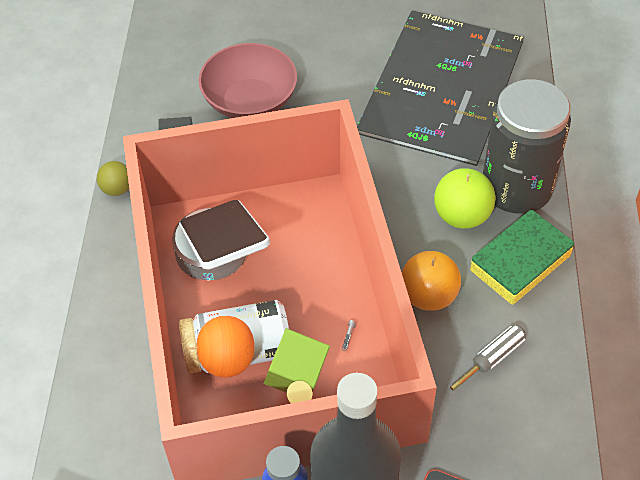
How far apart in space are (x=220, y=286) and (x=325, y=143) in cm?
21.0

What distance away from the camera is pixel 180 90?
4.542 ft

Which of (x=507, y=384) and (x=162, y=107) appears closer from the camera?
(x=507, y=384)

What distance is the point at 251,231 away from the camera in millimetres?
1109

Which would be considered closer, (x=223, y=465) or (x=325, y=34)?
(x=223, y=465)

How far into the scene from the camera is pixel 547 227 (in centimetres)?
121.0

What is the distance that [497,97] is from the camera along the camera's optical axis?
4.444ft

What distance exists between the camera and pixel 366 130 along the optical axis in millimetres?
1325

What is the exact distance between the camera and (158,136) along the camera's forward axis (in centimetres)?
117.8

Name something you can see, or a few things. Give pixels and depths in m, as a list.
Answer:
- ball (113, 178): 1.249 m
- sponge (521, 256): 1.187 m

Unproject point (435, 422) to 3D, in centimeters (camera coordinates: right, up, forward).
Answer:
(12.1, -19.1, 109.7)

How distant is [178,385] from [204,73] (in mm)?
435

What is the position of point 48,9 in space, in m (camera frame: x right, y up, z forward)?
(-0.617, 0.524, 2.382)

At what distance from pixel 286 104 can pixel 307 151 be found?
0.143m

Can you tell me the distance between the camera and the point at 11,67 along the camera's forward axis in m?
2.275

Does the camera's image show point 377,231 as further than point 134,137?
No

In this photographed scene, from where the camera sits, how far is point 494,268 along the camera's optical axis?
1.178m

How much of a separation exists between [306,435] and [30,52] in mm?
1552
